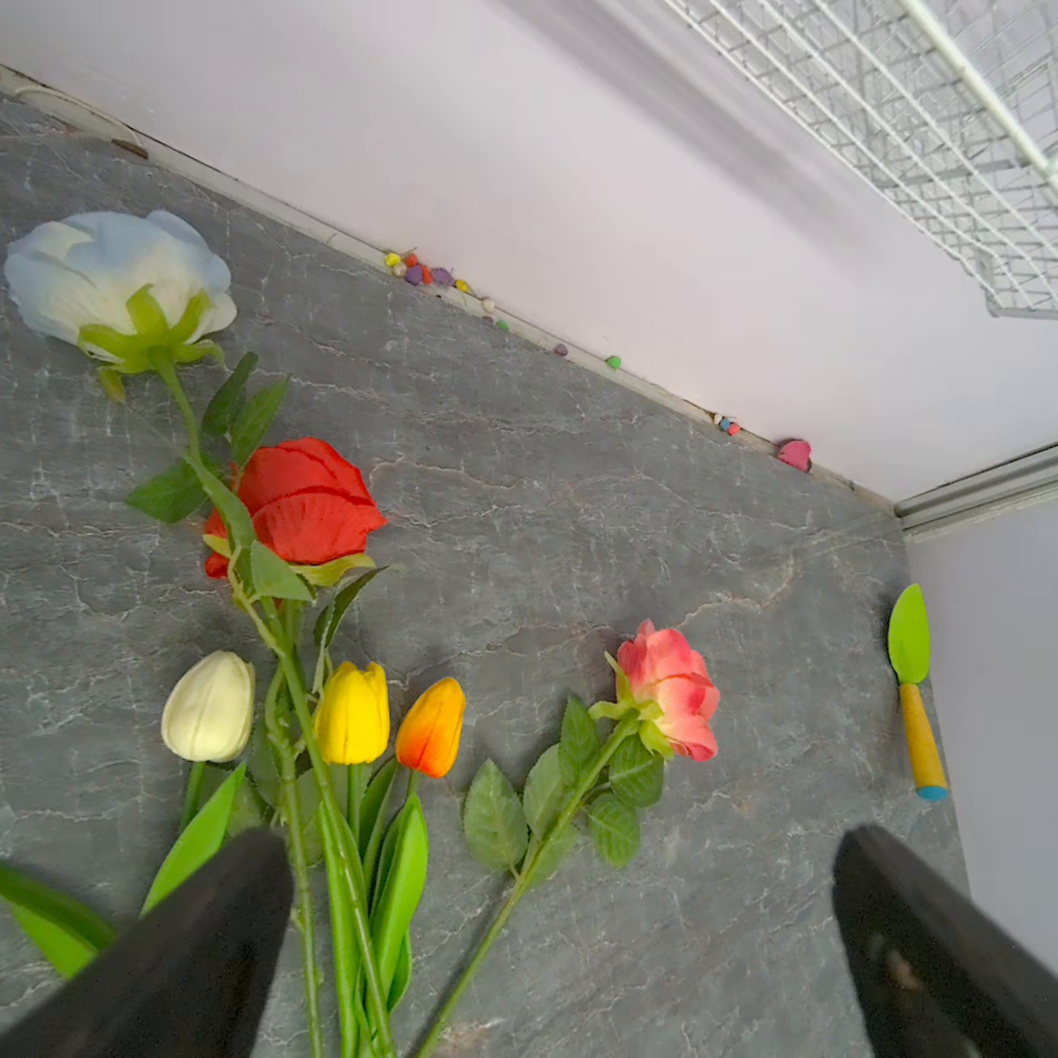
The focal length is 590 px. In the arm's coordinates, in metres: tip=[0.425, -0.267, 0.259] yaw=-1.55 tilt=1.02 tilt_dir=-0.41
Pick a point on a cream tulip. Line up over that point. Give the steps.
Cream tulip: at (210, 707)
Where the gripper would land: (279, 825)
Offset right in the image ≈ -0.036 m
Offset up in the image ≈ 0.044 m
Image right, in the arm's axes = (cos(yaw), sin(yaw)) = (cos(-1.55), sin(-1.55)) = (0.021, -1.000)
Image up, in the arm's axes = (-sin(yaw), cos(yaw)) = (1.000, 0.021)
Move = offset right × image right + offset up × image up = -0.036 × (0.021, -1.000) + 0.044 × (1.000, 0.021) = (0.043, 0.037) m
New position = tip + move = (0.425, -0.267) + (0.043, 0.037) = (0.468, -0.230) m
Distance to move = √(0.043² + 0.037²) = 0.057 m
Lined up already (within 0.02 m)? 0.057 ≥ 0.02, so no
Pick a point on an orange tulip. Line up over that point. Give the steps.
Orange tulip: at (432, 729)
Where the gripper would land: (279, 825)
Offset right in the image ≈ 0.066 m
Offset up in the image ≈ 0.041 m
Image right, in the arm's axes = (cos(yaw), sin(yaw)) = (cos(-1.55), sin(-1.55)) = (0.021, -1.000)
Image up, in the arm's axes = (-sin(yaw), cos(yaw)) = (1.000, 0.021)
Move = offset right × image right + offset up × image up = 0.066 × (0.021, -1.000) + 0.041 × (1.000, 0.021) = (0.042, -0.065) m
New position = tip + move = (0.425, -0.267) + (0.042, -0.065) = (0.467, -0.332) m
Distance to move = √(0.042² + (-0.065)²) = 0.077 m
Lined up already (within 0.02 m)? 0.077 ≥ 0.02, so no
